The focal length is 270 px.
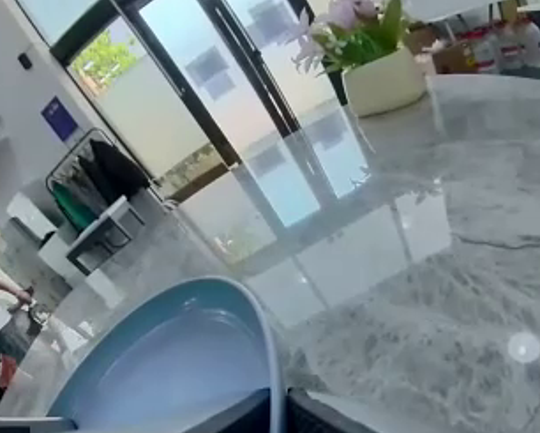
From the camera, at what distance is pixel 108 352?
183 mm

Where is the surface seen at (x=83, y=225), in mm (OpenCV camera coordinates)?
(-2014, 40, 2595)

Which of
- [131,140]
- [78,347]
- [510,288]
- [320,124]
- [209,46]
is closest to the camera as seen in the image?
[510,288]

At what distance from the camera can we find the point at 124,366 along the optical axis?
178mm

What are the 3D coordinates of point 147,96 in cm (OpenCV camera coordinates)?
(-138.8, -139.3, 286.0)

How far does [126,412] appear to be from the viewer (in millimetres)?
147

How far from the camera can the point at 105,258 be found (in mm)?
2376

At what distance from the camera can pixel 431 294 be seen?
0.394 ft

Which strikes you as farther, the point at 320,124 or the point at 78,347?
the point at 320,124

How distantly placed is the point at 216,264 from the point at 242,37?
3139mm

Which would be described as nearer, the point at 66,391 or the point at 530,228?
the point at 530,228

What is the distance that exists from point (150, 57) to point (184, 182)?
149.3 centimetres

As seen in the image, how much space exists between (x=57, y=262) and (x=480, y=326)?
3.787 metres

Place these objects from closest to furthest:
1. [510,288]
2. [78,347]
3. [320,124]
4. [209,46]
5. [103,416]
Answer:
[510,288] → [103,416] → [78,347] → [320,124] → [209,46]

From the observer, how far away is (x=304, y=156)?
411 mm

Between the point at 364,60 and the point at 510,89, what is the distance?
0.656ft

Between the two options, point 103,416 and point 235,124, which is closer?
point 103,416

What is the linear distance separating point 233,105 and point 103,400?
3.184m

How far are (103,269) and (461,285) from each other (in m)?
0.765

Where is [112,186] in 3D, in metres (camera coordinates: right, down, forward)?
(-1.605, -0.341, 2.546)

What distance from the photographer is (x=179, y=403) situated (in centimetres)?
13.9

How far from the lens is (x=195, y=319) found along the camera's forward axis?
175 mm

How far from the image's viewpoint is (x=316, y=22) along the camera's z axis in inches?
14.64
